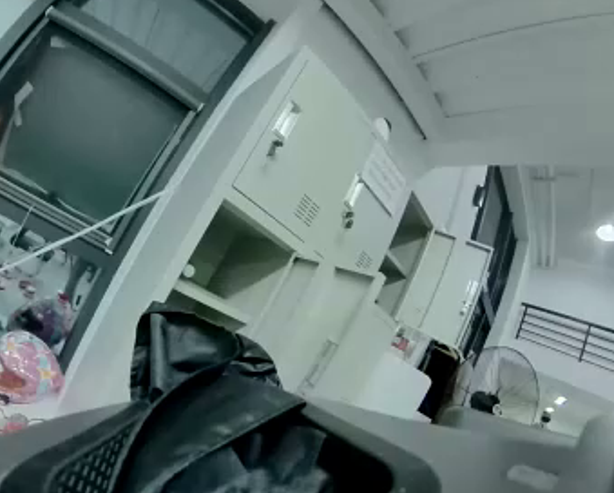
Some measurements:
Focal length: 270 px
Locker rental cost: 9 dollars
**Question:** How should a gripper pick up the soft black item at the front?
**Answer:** Pinch a thick fold of it firmly and lift slowly so that it doesn't slip or snag.

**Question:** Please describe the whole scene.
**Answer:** The tilted view shows an indoor room with pale metal lockers, some of them standing open. A crumpled black item lies in the foreground, with a dark-framed window on the left and a round fan on the right. A dark railing can be seen higher up in the background.

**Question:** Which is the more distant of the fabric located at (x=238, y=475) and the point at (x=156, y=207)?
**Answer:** point at (x=156, y=207)

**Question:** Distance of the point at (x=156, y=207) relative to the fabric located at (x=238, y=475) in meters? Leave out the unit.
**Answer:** 1.064

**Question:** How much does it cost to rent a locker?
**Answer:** 9 dollars

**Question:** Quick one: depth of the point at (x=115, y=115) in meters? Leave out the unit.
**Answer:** 0.988

